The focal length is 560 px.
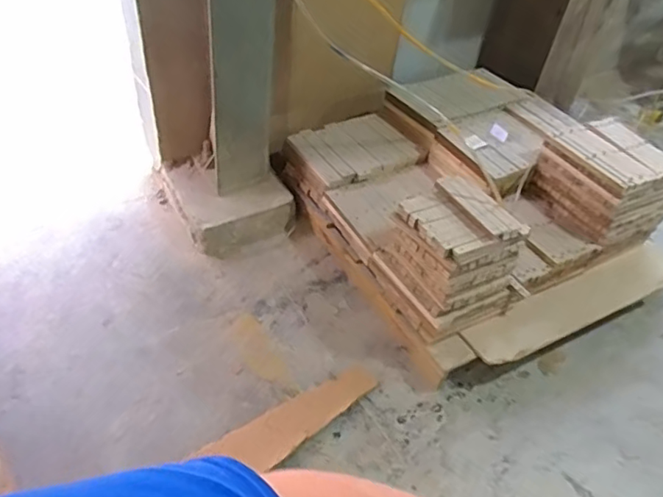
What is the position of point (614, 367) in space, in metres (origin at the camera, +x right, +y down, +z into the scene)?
(0.856, 0.363, 1.728)

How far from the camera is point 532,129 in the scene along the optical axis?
197.6 cm

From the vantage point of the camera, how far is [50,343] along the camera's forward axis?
1.56m

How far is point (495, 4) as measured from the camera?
2371 mm

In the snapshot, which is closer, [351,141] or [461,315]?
[461,315]

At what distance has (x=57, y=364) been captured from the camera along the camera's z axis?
152.9cm

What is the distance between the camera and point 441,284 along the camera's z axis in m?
1.48

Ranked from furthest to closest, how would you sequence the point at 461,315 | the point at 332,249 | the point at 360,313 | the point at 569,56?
the point at 569,56 → the point at 332,249 → the point at 360,313 → the point at 461,315

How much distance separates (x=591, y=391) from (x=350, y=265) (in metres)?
0.81

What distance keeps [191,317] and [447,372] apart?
77.9 cm

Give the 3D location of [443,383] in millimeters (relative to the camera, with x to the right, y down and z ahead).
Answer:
(321, 389, 1619)

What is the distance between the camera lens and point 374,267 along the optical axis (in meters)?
1.75

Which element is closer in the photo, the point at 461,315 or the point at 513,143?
the point at 461,315

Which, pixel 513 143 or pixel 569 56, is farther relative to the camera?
pixel 569 56

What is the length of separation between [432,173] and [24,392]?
1.46 meters

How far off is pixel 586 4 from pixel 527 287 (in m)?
1.18

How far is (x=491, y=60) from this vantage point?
250.7 cm

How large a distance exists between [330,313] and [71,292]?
0.80 m

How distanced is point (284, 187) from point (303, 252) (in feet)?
0.88

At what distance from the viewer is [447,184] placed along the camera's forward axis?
156.7cm

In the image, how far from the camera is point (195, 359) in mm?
1611

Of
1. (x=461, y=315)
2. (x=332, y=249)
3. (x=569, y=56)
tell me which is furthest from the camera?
(x=569, y=56)

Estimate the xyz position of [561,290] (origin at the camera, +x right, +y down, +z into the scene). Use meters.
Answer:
(0.707, 0.128, 1.751)
